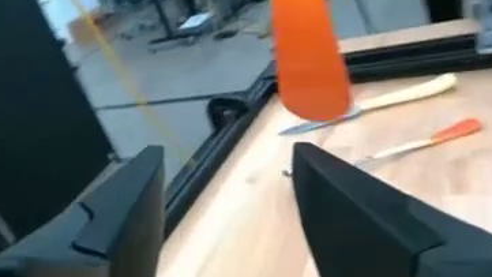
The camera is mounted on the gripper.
How far are the fingers' ends from the orange handle near (466, 126)? (in metres) Roughly is fine.
0.42 m
